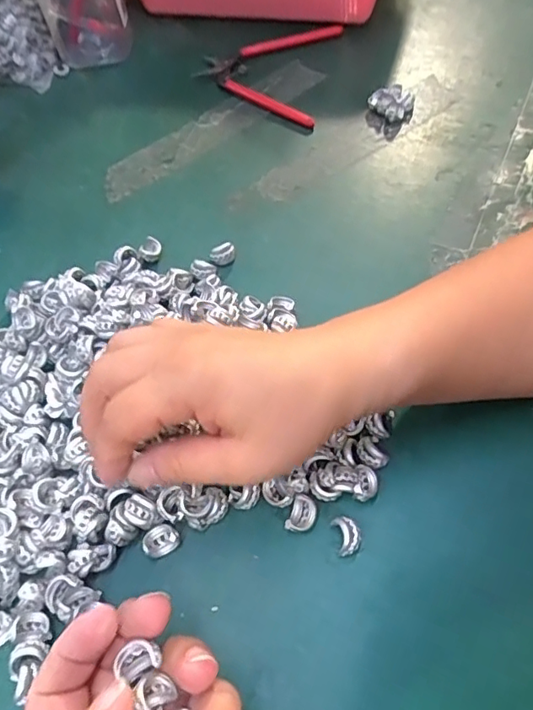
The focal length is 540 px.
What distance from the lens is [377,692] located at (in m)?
0.234

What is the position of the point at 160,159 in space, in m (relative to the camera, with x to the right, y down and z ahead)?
(-0.088, -0.162, 0.448)

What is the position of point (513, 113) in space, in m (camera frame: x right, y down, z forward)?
(0.203, -0.199, 0.447)

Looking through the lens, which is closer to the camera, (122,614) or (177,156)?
(122,614)

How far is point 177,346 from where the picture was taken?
0.226m

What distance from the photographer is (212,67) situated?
19.85 inches

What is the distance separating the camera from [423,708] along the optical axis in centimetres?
22.9

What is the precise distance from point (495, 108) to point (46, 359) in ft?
1.327

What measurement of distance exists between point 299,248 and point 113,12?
314mm

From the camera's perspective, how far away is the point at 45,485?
0.280 meters

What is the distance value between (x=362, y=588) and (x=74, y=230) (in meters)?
0.316

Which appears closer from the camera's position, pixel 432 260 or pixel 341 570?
pixel 341 570

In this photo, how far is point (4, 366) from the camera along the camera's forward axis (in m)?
0.314

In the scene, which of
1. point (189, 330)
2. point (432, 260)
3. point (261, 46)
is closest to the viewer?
point (189, 330)

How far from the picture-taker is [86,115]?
49.8 cm

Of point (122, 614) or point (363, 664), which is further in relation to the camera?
point (363, 664)

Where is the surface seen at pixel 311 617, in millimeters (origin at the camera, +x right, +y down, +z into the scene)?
(21, 123, 253)

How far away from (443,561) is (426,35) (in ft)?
1.579

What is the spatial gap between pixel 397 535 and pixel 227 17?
519 millimetres

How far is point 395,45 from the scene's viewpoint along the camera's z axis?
0.514 m

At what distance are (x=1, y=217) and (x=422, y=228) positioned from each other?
1.051 feet

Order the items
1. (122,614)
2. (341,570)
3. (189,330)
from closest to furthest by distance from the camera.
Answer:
(122,614)
(189,330)
(341,570)

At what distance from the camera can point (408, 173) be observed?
1.365 ft
